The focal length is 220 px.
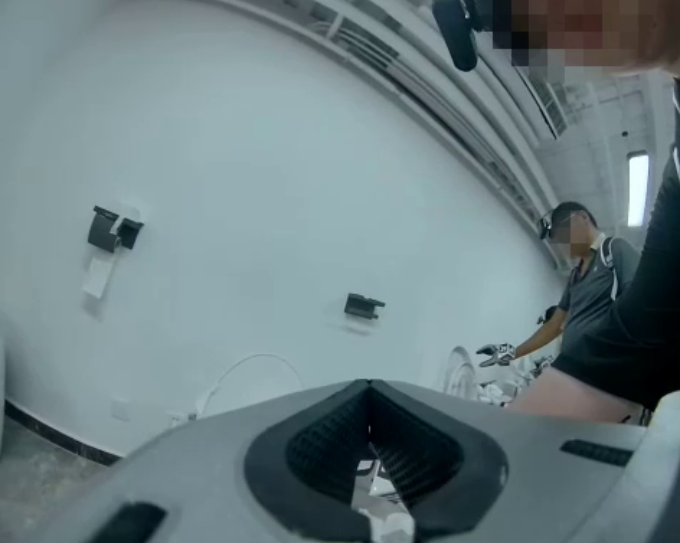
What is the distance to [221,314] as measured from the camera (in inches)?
32.86

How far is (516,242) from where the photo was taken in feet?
6.415

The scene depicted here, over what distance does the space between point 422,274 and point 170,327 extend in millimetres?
1319

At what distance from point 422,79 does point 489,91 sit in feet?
1.490

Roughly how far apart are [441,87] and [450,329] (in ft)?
5.440

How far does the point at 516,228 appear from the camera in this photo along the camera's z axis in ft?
6.504

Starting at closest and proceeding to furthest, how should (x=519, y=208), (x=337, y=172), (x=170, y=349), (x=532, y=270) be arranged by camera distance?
(x=170, y=349)
(x=337, y=172)
(x=519, y=208)
(x=532, y=270)

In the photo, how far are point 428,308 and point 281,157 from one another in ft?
3.903

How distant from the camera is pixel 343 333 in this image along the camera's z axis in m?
1.047

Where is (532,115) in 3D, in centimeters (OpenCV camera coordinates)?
(137.4, -117.3, 103.5)

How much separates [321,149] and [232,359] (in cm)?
107.9

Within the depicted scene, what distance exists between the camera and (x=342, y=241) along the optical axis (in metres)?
1.075

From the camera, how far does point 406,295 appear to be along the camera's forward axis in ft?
4.016

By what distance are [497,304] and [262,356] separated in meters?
1.983

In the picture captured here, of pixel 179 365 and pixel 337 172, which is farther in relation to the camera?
pixel 337 172

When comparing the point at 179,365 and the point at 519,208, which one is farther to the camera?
the point at 519,208

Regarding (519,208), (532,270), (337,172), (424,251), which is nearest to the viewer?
(337,172)

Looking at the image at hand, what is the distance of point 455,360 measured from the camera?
40.56 inches

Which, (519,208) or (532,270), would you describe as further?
(532,270)

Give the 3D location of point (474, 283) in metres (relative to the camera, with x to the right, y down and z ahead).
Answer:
(1.061, 0.090, 1.526)

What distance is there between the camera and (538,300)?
7.283 ft

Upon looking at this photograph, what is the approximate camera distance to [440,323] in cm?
132.9

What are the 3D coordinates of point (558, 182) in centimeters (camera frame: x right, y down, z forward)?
(238.1, -102.3, 162.3)
